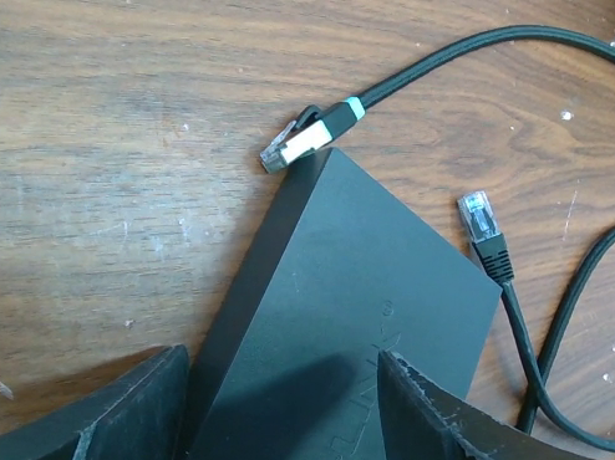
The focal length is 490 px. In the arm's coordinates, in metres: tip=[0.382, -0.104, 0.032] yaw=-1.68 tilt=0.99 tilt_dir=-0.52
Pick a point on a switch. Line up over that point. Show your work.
Switch: pixel (338, 351)
Going straight down, the gripper lands at: (281, 359)
Offset right in the image ≈ 0.019 m
Offset up in the image ≈ 0.002 m
Image right, in the arm's axes = (cos(yaw), sin(yaw)) = (cos(-1.68), sin(-1.68)) = (-0.109, -0.994)
Image up, in the arm's axes = (-sin(yaw), cos(yaw)) = (0.994, -0.109)
Move = offset right · image right + offset up · image up = 0.019 · (-0.109, -0.994) + 0.002 · (0.994, -0.109) = (0.000, -0.019) m
New position = tip + move = (0.382, -0.104) + (0.000, -0.019) = (0.382, -0.123) m
Length of the move = √(0.000² + (-0.019)²) = 0.019 m
Lined up to begin with (within 0.02 m)? 0.019 < 0.02, so yes
